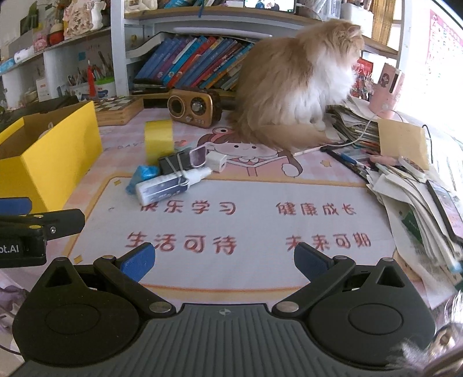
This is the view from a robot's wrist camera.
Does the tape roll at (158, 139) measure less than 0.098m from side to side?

yes

